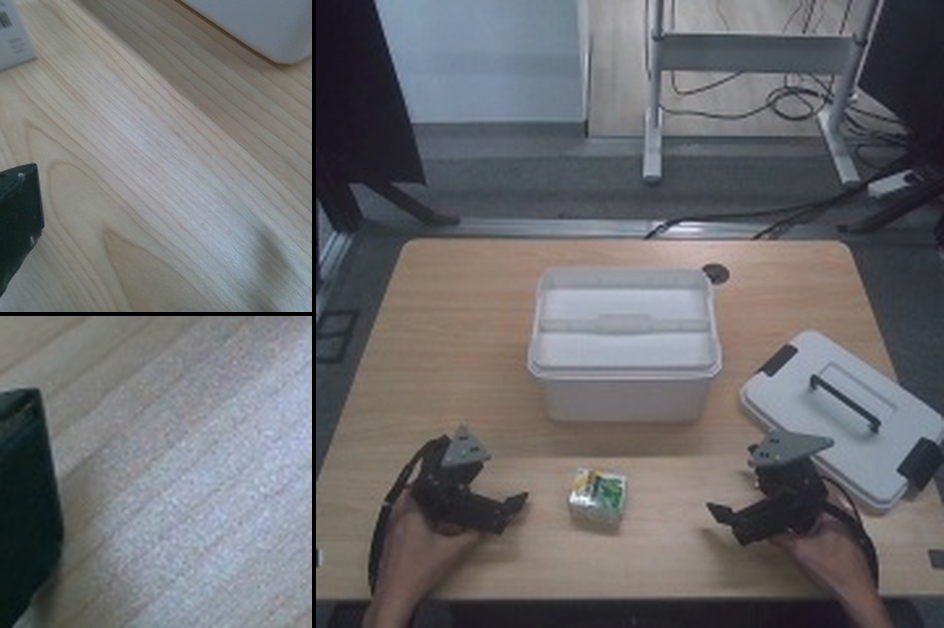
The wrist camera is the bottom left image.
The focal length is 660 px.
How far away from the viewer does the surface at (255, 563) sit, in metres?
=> 0.097 metres
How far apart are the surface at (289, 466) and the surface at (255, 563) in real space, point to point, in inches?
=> 0.6 inches
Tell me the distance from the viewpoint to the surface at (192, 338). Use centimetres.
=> 11.2 centimetres
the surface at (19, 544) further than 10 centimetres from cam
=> no
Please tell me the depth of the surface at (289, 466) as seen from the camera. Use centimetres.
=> 10.1 centimetres
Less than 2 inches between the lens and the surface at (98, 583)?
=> no
